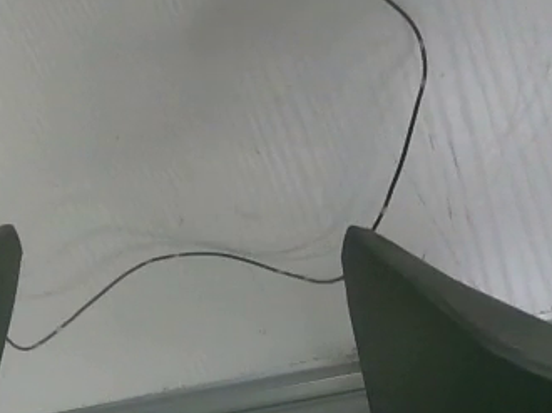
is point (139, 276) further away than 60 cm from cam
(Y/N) N
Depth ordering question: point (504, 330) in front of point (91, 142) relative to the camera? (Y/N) Y
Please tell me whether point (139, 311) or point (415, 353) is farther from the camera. point (139, 311)
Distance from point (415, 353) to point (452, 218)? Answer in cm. roughly 19.4 cm
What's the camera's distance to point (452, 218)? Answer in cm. roughly 29.3 cm
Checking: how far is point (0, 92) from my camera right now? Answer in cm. roughly 27.8 cm
